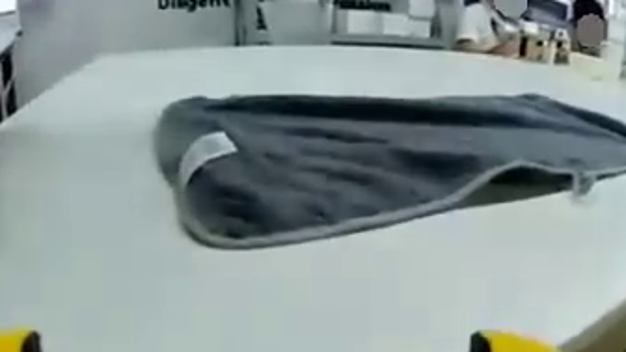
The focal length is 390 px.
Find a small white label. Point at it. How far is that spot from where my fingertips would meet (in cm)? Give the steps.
Where the fingertips would meet: at (263, 308), depth ≈ 12.4 cm
Small white label: at (217, 144), depth ≈ 28.3 cm
Ahead = object depth − fingertip depth = 28.3 − 12.4 = 15.9 cm
Right of the fingertips ≈ -3.7 cm
Down from the fingertips ≈ -6.0 cm
Total distance = √(ahead² + right² + down²) = √(15.9² + (-3.7)² + (-6.0)²) = 17.4 cm
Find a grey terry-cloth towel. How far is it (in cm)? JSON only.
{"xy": [263, 168], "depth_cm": 29.1}
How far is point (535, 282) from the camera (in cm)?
18.4
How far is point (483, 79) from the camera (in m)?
0.794
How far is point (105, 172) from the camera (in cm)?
32.6
